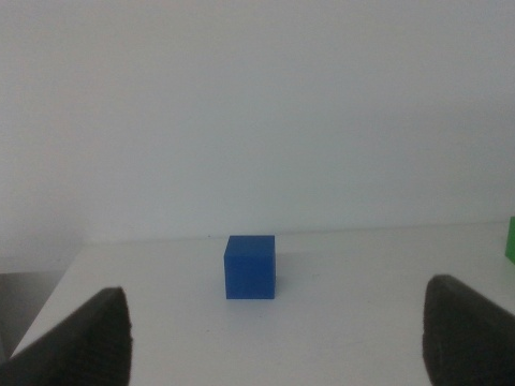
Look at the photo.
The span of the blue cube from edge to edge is 5.2 cm.
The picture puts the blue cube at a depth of 50.3 cm.
